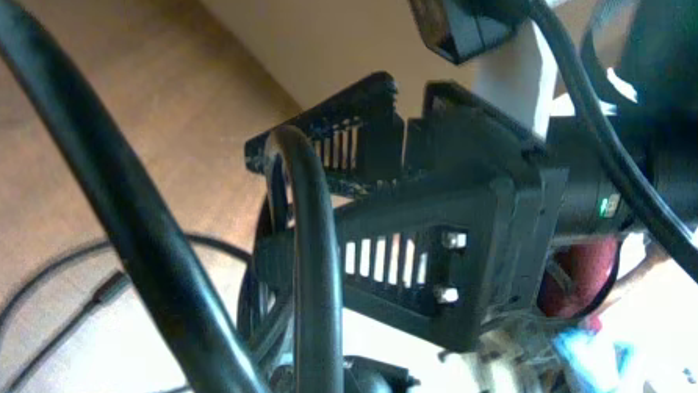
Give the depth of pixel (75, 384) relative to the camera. Roughly 36.0 centimeters from the viewpoint.
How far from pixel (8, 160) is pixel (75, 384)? The distance is about 19.5 centimeters.
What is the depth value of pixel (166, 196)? Roughly 52.3 centimeters from the viewpoint.
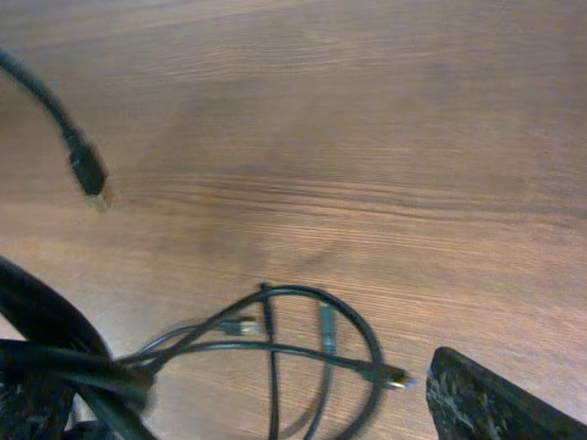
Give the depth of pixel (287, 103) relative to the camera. Roughly 44.3 centimeters from the viewpoint.
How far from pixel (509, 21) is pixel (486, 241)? The distance is about 22.8 centimeters.
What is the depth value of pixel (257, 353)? Roughly 35.7 centimeters from the viewpoint.
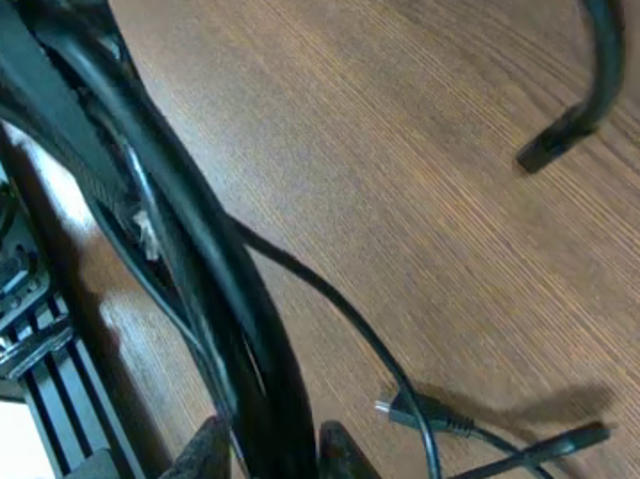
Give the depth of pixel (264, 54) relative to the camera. Roughly 45.1 centimeters from the viewpoint.
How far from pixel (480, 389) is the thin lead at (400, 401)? The distance is about 4.4 centimeters.
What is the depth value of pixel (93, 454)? Roughly 35.7 centimeters from the viewpoint.
